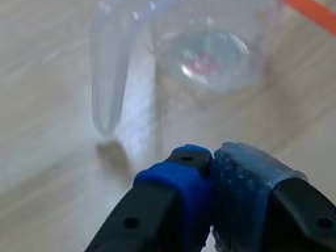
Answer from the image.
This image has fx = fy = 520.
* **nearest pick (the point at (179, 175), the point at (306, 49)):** point at (179, 175)
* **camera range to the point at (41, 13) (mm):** 385
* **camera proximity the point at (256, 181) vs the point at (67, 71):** point at (256, 181)
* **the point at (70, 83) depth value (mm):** 340
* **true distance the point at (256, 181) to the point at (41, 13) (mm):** 320
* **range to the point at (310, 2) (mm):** 391
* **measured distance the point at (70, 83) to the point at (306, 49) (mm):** 163
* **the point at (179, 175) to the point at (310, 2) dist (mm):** 320
